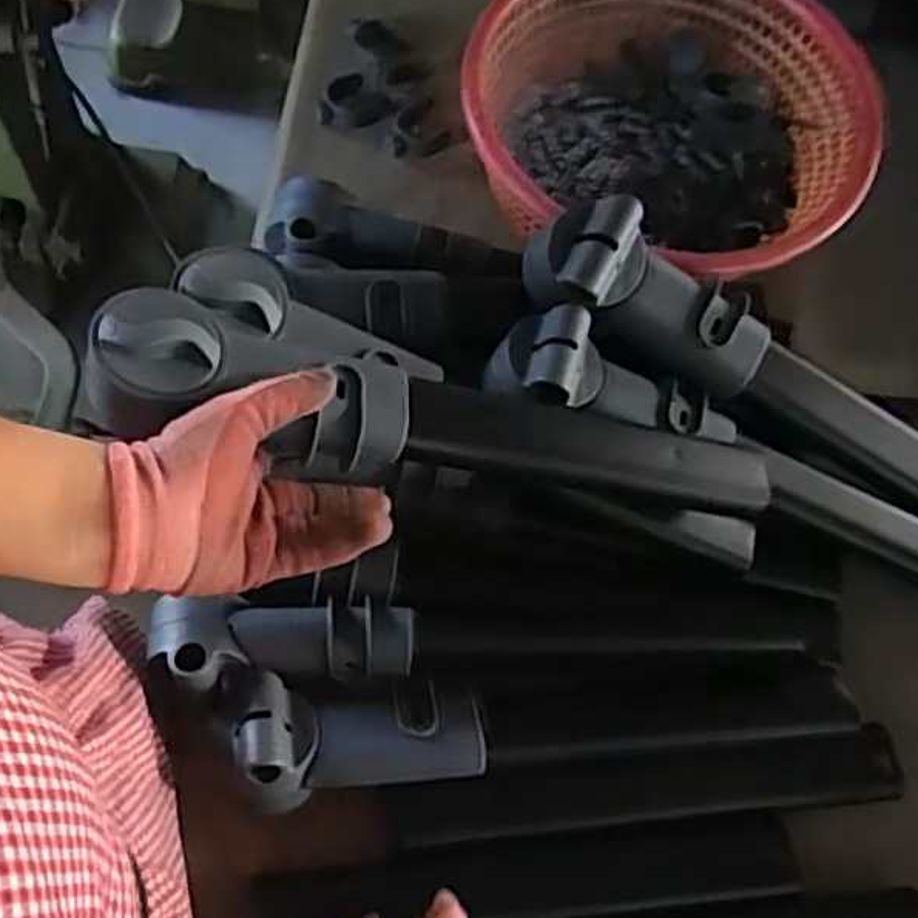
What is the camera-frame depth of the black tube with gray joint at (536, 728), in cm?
53.7
